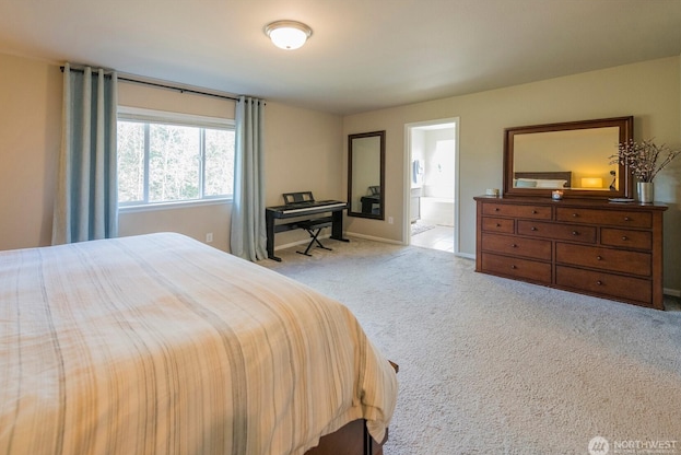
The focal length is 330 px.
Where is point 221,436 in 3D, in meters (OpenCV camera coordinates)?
(-0.31, 0.55, 0.86)

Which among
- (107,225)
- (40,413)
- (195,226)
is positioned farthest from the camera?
(195,226)

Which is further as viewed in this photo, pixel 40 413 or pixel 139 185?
pixel 139 185

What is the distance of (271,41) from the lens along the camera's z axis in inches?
105

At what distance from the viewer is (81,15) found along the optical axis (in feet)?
7.47

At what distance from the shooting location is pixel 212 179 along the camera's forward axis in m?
4.44

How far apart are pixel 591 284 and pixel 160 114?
193 inches

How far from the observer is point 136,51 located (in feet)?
9.49

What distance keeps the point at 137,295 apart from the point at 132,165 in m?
3.07

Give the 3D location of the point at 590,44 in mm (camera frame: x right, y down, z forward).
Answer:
(2107, -1543, 2801)

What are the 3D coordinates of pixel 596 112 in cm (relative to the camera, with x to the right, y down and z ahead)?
(272, -123, 354)

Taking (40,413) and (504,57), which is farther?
(504,57)

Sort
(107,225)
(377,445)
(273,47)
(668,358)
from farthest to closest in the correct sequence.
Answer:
(107,225), (273,47), (668,358), (377,445)

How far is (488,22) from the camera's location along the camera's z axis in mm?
2371

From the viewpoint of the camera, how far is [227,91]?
4250 mm

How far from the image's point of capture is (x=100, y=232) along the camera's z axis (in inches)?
130

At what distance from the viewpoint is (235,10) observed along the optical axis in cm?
222

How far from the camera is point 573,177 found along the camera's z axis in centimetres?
368

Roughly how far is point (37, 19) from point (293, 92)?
8.28 ft

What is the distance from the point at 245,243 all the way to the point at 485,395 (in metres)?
3.58

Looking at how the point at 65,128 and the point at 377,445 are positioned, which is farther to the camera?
the point at 65,128

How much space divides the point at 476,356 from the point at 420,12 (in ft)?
7.59

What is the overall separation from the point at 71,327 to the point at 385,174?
5.00 m
